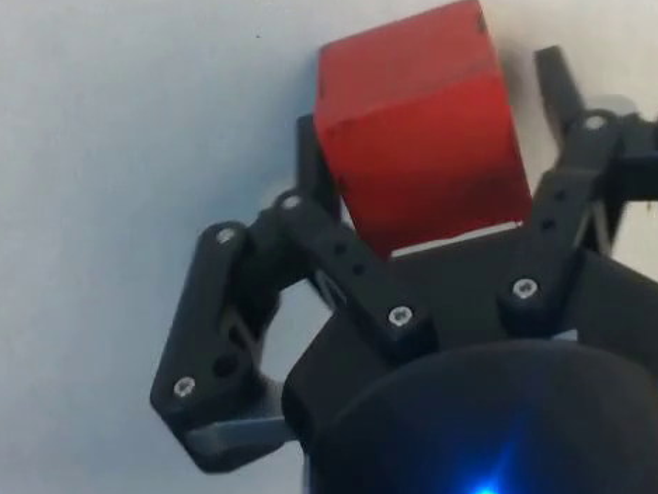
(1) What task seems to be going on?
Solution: The robot gripper seems to be picking up or placing a red block.
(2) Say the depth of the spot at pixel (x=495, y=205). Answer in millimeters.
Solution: 225 mm.
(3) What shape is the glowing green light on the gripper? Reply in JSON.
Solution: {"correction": "The glowing light on the gripper is blue, not green.", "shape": "a small bright spot with a streak of glare"}
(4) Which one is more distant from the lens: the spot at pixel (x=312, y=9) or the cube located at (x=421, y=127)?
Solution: The spot at pixel (x=312, y=9).
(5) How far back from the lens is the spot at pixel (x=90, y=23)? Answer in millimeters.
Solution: 258 mm.
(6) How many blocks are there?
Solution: Just one.
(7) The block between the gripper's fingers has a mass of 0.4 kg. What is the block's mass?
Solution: 0.4 kg
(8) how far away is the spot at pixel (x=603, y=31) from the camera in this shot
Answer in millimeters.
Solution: 255 mm.
